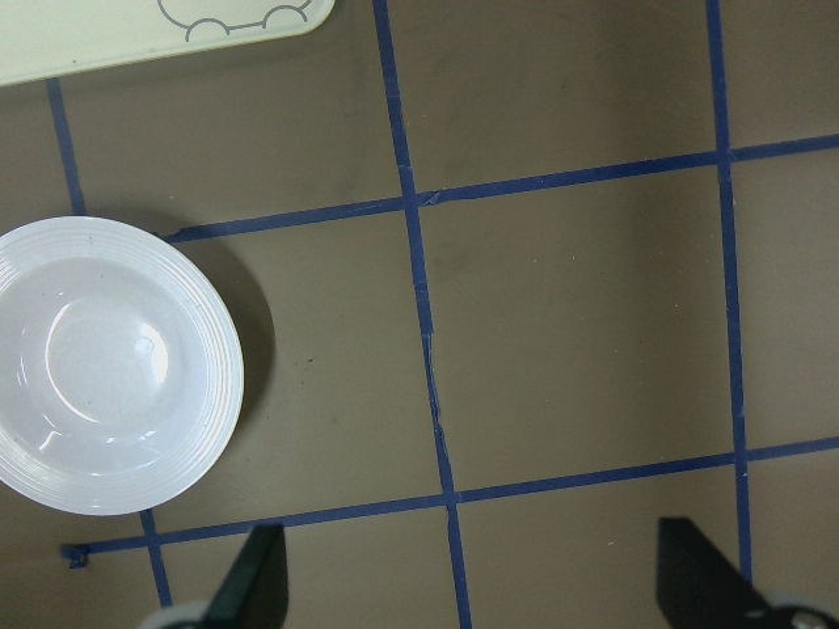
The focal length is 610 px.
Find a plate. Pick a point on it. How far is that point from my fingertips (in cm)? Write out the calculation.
Where the fingertips would meet: at (467, 533), depth ≈ 16.0 cm
Plate: at (121, 357), depth ≈ 47.2 cm
Ahead = object depth − fingertip depth = 47.2 − 16.0 = 31.2 cm
Right of the fingertips ≈ -24.5 cm
Down from the fingertips ≈ -2.5 cm
Straight-line distance = √(ahead² + right² + down²) = √(31.2² + (-24.5)² + (-2.5)²) = 39.7 cm
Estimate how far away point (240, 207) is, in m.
0.462
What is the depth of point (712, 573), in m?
0.119
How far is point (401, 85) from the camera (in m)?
0.450
